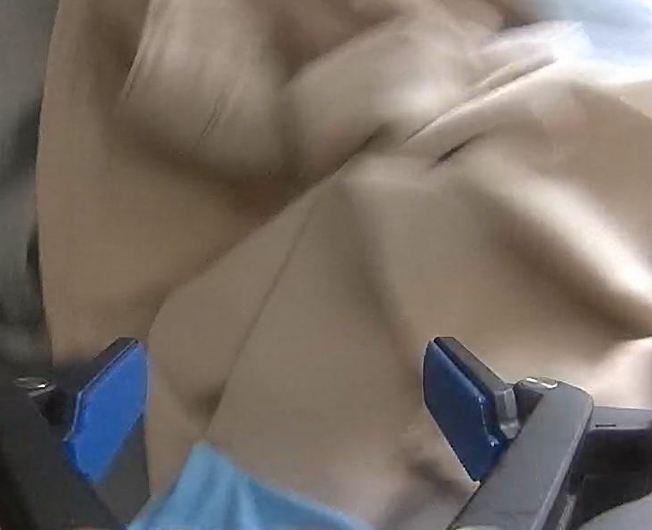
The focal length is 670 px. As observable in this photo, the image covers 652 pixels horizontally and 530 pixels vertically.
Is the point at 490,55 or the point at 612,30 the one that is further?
the point at 612,30

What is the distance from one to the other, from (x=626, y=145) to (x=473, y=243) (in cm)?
9.1

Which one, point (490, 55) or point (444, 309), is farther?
point (490, 55)

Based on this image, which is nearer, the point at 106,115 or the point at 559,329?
the point at 559,329

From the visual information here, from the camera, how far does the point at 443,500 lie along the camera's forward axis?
0.684 feet

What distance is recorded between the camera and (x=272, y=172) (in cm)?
28.0

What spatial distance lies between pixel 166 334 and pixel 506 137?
6.12 inches

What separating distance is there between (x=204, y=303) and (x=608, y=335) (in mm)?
155

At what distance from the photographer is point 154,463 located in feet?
0.79

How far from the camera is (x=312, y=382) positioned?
240mm

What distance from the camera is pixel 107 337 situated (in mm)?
275

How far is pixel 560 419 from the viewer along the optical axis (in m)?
0.09

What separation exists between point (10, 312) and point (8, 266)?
0.87 inches

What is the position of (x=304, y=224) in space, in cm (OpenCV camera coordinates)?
(-0.8, -1.5, 25.5)

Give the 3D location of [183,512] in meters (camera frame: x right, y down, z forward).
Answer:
(-0.047, 0.085, 0.214)

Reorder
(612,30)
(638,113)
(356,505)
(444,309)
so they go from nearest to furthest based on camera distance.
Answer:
(356,505)
(444,309)
(638,113)
(612,30)

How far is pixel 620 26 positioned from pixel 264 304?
459mm

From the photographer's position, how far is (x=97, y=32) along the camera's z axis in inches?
11.44

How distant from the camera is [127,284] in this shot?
27.8cm

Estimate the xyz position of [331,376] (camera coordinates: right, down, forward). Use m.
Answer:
(0.002, 0.040, 0.240)

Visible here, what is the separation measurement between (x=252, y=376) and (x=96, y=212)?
0.10 m

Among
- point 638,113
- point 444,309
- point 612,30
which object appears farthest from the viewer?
point 612,30

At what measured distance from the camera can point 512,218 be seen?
0.24 m
